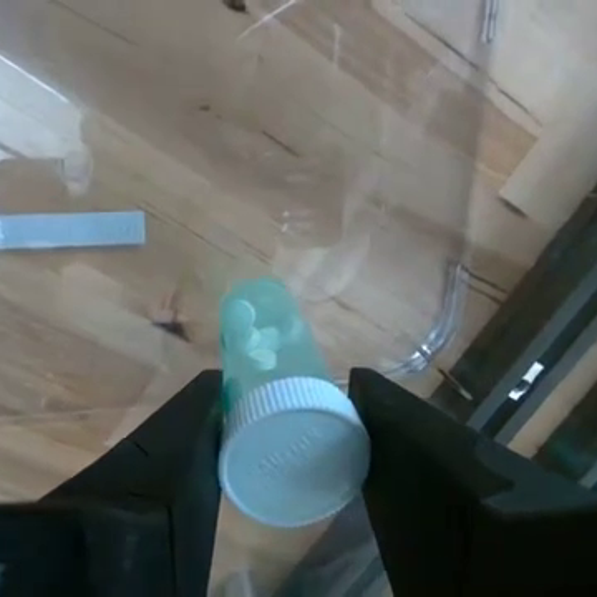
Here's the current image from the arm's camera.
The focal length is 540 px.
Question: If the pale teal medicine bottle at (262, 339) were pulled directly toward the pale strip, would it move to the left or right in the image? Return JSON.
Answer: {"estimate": "left"}

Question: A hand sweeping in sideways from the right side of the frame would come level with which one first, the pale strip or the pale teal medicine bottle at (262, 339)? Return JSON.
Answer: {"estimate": "the pale teal medicine bottle"}

